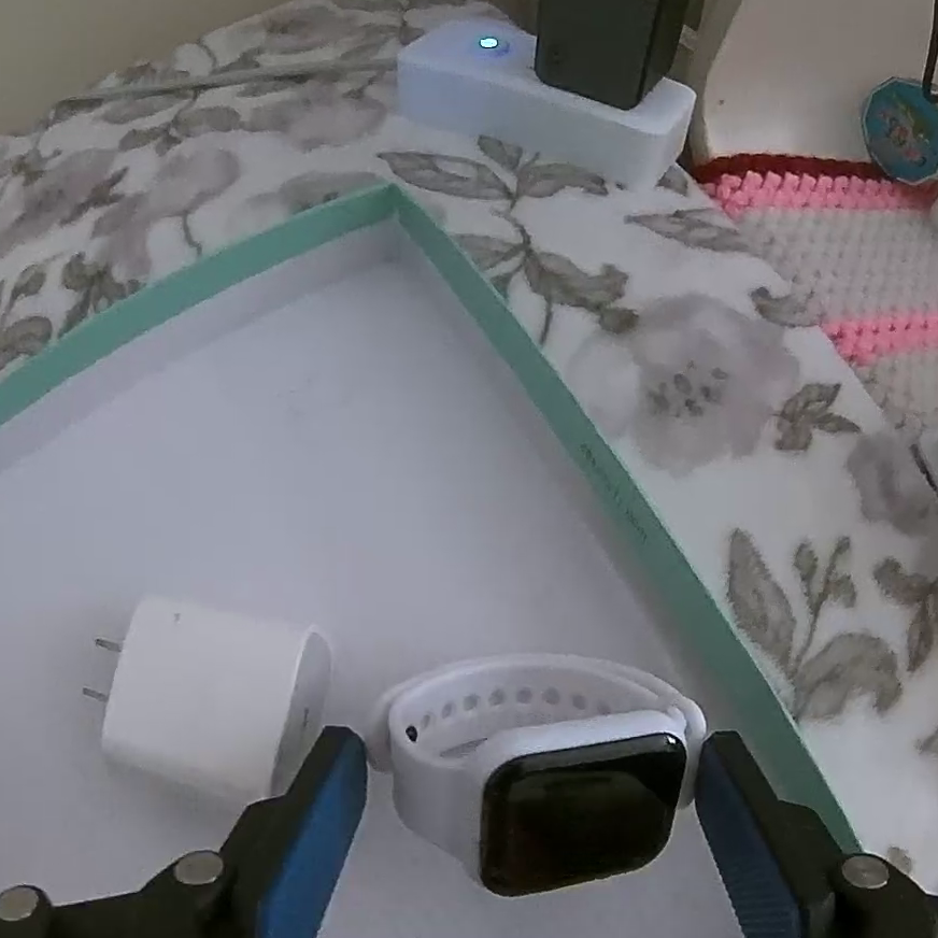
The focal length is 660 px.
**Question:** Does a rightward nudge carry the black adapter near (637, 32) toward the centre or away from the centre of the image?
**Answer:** Away from the centre

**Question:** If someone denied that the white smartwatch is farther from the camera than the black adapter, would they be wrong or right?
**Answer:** Right

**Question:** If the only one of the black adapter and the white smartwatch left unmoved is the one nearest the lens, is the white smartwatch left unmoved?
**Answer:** Yes

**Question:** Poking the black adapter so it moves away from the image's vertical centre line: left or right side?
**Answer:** Left

